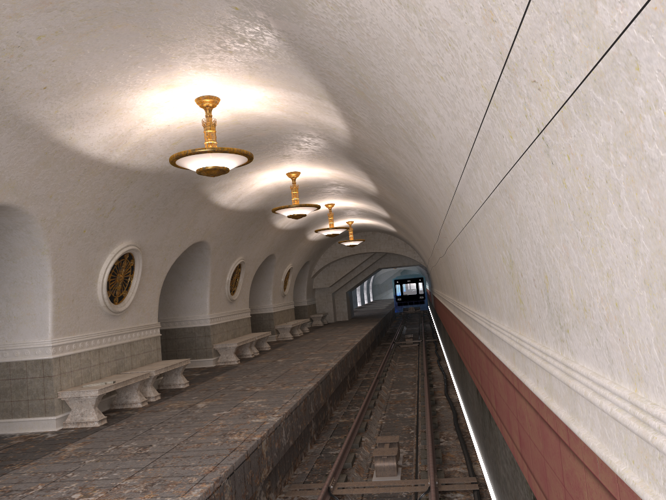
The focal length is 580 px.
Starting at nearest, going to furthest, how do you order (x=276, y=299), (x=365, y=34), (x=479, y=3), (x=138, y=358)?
1. (x=479, y=3)
2. (x=365, y=34)
3. (x=138, y=358)
4. (x=276, y=299)

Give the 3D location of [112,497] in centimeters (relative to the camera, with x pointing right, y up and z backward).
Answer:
(-185, -207, -484)

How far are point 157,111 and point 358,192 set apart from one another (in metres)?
7.22

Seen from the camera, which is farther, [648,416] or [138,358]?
[138,358]

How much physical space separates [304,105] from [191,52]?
1.61 m

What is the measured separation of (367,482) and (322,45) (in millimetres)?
5460

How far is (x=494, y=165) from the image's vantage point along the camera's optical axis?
8.47 ft

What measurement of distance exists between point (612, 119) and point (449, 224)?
4.80m

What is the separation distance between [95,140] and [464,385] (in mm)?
7675

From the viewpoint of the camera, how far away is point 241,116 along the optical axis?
7840 millimetres

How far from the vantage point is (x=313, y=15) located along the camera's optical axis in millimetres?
3852

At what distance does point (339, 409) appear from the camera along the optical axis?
490 inches

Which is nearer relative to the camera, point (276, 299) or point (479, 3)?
point (479, 3)

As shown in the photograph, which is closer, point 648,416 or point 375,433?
point 648,416

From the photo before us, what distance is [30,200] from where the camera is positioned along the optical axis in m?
6.87

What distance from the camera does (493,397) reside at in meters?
4.94

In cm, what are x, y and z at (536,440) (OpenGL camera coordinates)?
(108, -101, -305)

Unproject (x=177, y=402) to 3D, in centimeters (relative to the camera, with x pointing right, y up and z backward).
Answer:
(-249, -243, -923)

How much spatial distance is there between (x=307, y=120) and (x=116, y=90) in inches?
96.3

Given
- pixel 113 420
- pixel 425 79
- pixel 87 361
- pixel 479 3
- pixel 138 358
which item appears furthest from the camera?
pixel 138 358

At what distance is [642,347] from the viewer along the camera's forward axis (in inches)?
54.0

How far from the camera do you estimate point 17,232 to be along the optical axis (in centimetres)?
735

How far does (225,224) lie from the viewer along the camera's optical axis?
513 inches
